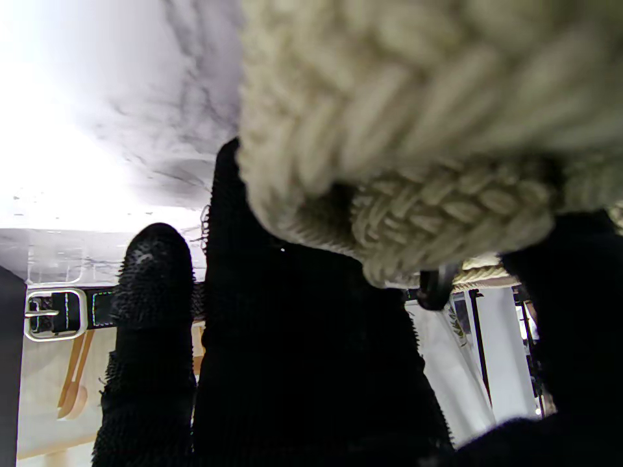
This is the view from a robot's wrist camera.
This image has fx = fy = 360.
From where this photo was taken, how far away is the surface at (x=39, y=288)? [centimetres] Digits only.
27.3
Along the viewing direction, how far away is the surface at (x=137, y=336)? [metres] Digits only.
0.106
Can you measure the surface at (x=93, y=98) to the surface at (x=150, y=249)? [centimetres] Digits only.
5.2
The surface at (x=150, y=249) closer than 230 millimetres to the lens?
Yep
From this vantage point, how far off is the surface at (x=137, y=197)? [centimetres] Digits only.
11.9
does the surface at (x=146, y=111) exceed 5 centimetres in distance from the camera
Yep
